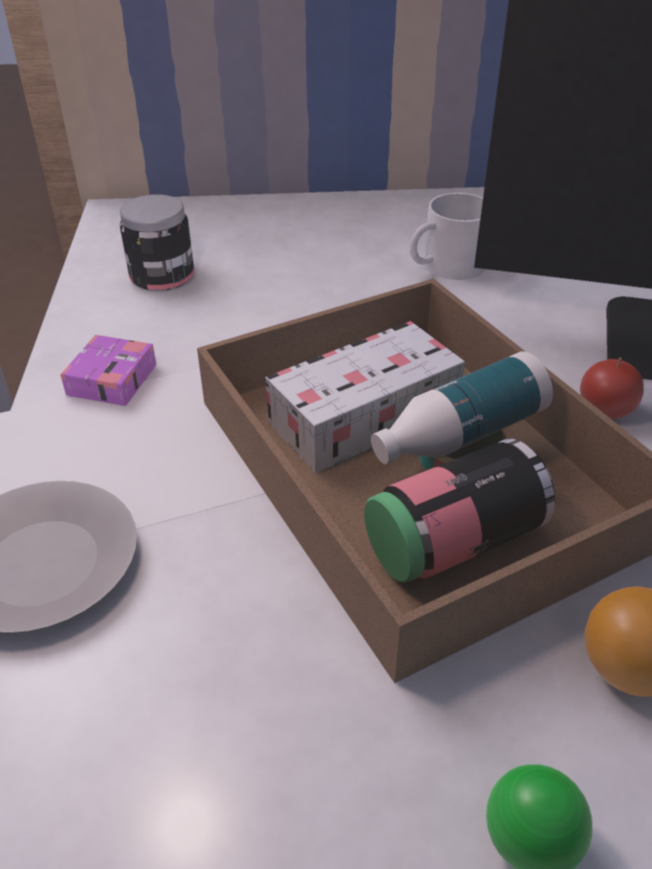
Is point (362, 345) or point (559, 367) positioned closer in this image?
point (362, 345)

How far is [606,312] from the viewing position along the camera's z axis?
1.030 metres

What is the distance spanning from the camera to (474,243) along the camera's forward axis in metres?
1.067

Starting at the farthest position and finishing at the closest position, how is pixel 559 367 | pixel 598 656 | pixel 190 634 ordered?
pixel 559 367
pixel 190 634
pixel 598 656

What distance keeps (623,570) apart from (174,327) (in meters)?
0.601

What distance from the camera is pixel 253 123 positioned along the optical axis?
1234mm

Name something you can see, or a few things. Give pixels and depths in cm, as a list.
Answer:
- mug [450, 236]: 106.2 cm
- jar [459, 510]: 66.4 cm

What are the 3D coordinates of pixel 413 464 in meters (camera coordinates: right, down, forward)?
(0.089, 0.031, 0.817)

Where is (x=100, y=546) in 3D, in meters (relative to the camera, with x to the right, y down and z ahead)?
(-0.205, 0.102, 0.733)

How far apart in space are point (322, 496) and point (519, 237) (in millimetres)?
403

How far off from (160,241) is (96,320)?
13.0 cm

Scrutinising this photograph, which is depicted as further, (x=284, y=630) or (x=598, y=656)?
(x=284, y=630)

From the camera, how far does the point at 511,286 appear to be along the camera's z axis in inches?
42.79

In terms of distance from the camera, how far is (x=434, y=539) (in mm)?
654

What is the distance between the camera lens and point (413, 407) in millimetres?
746

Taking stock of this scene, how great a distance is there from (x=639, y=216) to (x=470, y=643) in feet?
1.726

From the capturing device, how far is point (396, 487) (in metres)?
0.679

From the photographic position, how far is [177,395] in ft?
2.981
